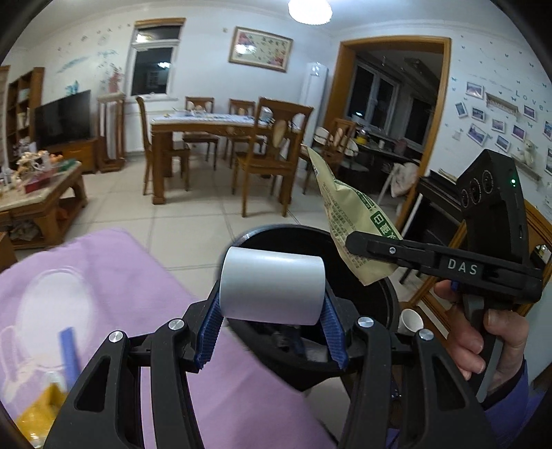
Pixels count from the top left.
[request] I'm wondering whether the grey-white cylindrical paper roll at x=263, y=286 is less wide than 0.8 inches.
A) No B) Yes
[reply] A
[request] Which object lies further away from the lens, the purple cloth at x=98, y=284 or the grey-white cylindrical paper roll at x=263, y=286?
A) the purple cloth B) the grey-white cylindrical paper roll
[reply] A
[request] Between the purple cloth at x=98, y=284 and the grey-white cylindrical paper roll at x=263, y=286, what's the distance?
A) 21.8 inches B) 47.7 inches C) 9.9 inches
[reply] C
